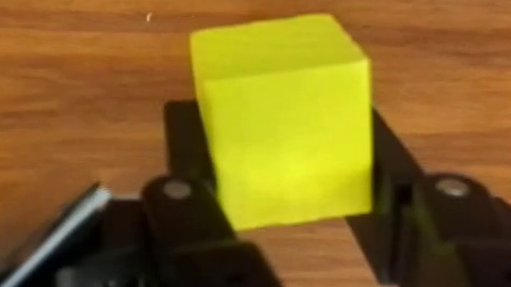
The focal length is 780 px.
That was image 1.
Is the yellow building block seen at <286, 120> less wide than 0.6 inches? No
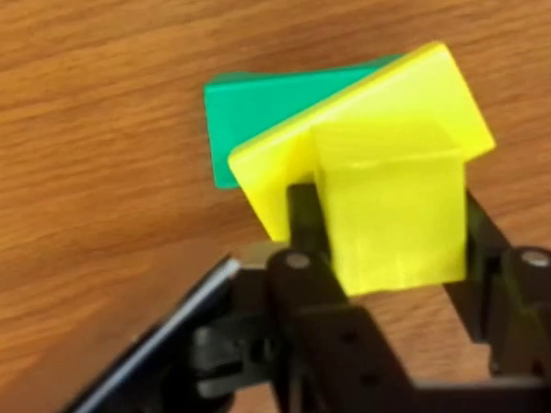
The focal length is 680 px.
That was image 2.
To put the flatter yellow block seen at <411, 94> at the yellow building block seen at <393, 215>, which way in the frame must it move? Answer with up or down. Down
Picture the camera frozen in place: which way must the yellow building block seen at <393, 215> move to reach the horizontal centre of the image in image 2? Left
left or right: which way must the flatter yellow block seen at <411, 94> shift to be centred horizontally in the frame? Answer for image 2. Left
